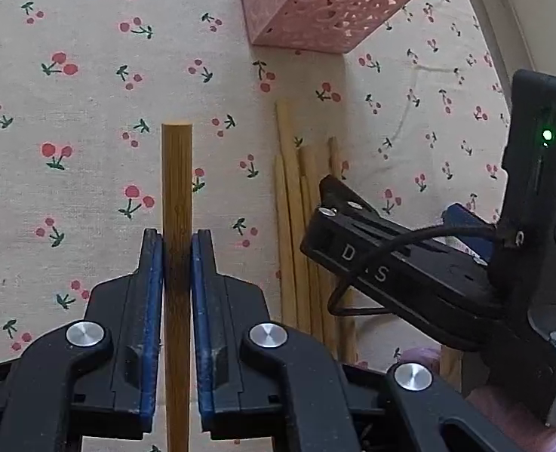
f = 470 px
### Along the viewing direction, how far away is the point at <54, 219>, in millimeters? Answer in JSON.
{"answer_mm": 187}

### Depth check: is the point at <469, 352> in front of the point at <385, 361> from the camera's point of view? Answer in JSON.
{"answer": true}

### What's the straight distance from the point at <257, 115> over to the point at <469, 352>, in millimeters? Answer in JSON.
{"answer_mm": 160}

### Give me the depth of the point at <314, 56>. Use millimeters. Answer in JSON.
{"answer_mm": 267}

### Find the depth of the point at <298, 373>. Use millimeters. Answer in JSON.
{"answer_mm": 76}

